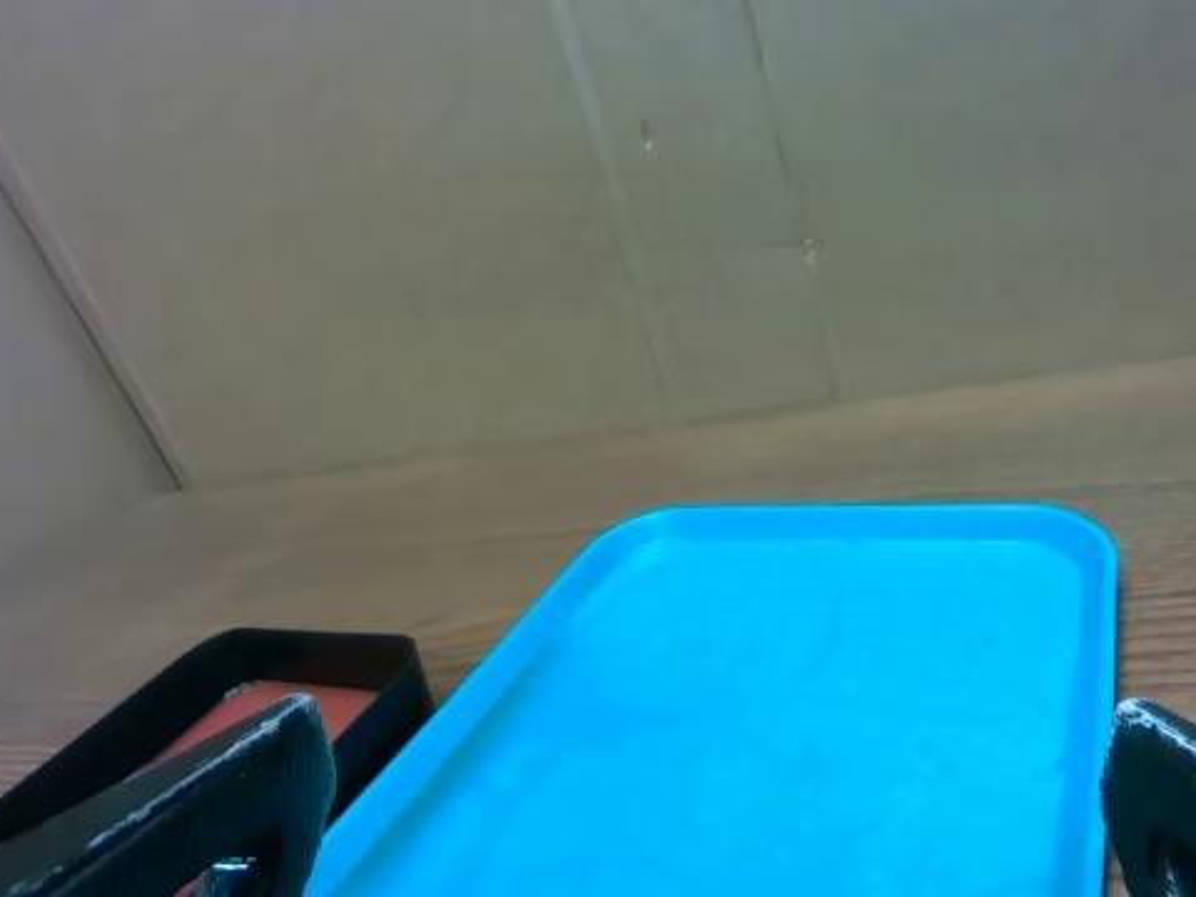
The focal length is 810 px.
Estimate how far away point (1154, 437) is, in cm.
46.6
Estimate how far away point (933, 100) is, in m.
0.52
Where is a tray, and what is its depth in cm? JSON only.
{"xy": [788, 706], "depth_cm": 35.4}
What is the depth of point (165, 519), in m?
0.87
